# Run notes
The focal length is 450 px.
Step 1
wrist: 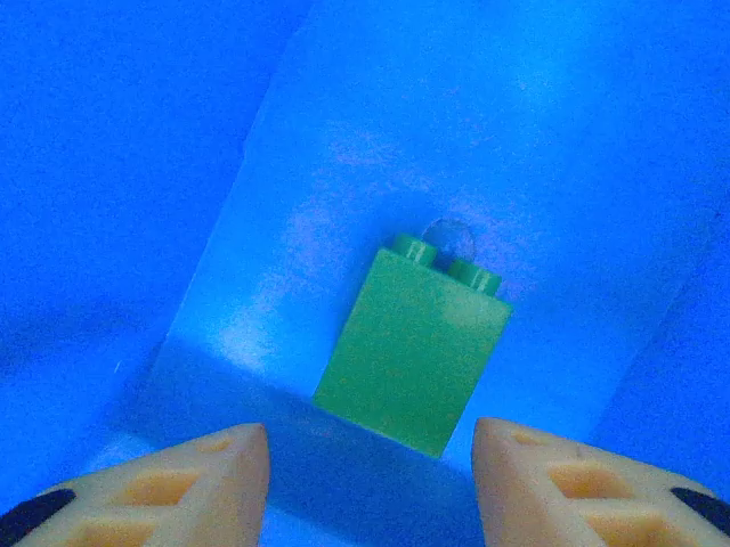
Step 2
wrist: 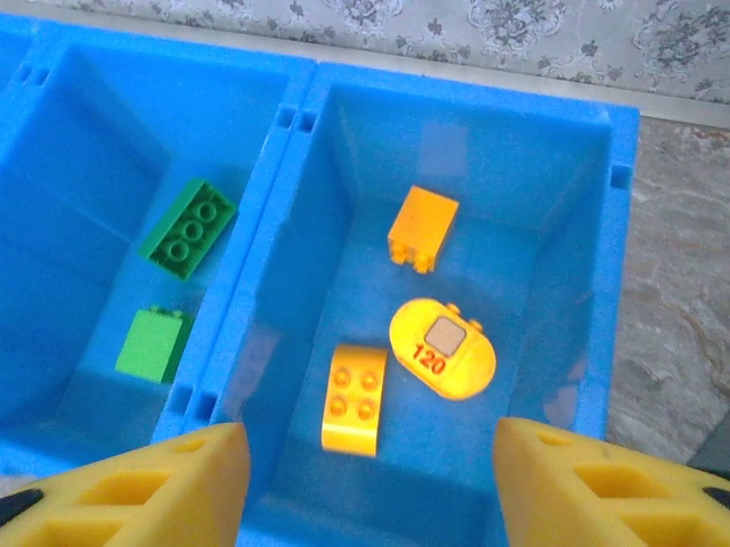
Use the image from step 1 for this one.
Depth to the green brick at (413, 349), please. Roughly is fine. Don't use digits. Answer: four inches
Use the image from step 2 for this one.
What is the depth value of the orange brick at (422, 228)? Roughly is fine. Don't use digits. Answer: eleven inches
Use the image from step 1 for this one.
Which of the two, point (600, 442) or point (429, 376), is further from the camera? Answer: point (600, 442)
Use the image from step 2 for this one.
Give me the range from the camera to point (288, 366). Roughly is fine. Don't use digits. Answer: ten inches
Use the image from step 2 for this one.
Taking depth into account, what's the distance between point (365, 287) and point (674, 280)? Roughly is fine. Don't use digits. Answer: eight inches
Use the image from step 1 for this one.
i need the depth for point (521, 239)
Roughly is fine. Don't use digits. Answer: five inches
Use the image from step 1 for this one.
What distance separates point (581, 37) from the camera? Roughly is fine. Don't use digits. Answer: five inches
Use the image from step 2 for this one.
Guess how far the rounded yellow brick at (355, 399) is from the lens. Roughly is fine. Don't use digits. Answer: ten inches
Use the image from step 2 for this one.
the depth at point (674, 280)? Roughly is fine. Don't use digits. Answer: eleven inches
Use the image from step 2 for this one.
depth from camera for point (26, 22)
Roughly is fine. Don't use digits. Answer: ten inches
